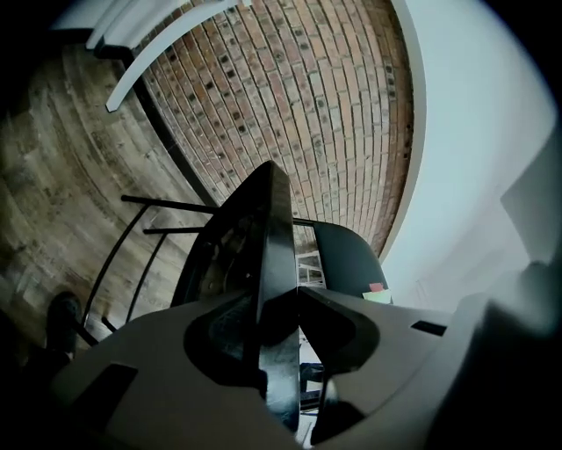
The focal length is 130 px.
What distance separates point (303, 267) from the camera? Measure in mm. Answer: around 1033 mm
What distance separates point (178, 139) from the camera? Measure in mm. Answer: around 559 mm
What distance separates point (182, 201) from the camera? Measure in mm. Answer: around 677 mm
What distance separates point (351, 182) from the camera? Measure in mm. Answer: around 739 mm
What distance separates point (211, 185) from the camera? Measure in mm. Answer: around 778 mm
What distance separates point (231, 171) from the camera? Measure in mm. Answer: around 714 mm
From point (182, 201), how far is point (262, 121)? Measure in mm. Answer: around 623 mm
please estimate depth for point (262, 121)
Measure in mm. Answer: around 533 mm
